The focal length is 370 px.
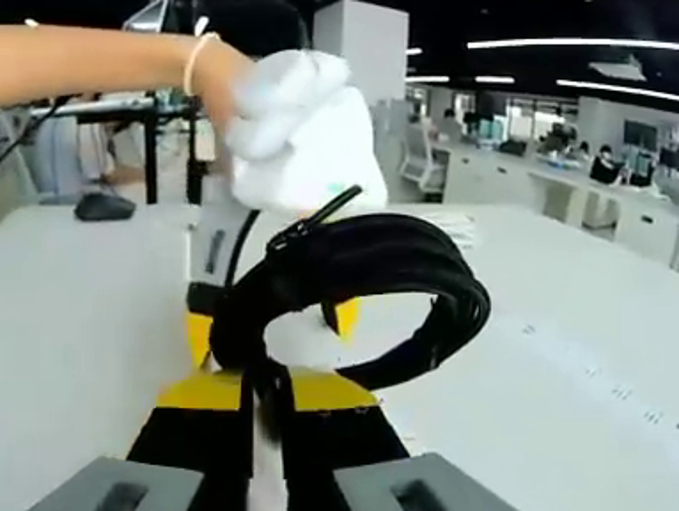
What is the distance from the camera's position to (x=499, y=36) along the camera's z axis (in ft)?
15.240

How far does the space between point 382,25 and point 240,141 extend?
5.412 m

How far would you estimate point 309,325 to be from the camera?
0.331 metres

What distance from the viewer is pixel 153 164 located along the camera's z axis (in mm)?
912

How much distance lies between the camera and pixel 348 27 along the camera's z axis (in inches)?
173.55

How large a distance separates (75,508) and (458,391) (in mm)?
272

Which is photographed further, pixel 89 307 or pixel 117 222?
pixel 117 222

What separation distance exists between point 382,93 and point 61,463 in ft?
17.158

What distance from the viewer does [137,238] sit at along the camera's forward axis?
459 mm

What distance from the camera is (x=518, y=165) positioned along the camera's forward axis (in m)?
2.585

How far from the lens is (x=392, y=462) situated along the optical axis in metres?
0.073

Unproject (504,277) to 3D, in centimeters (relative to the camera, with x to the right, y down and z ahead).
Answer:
(23.3, 3.6, 49.3)

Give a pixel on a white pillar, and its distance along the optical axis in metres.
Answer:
(362,50), 4.559 metres

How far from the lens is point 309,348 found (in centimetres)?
29.7

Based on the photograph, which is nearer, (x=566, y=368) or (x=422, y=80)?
(x=566, y=368)

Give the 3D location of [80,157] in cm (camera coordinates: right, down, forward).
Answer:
(-81.1, -30.0, 95.5)

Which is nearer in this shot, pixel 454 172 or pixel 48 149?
pixel 48 149

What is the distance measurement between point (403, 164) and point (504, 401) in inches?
142.71

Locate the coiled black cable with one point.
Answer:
[385,298]
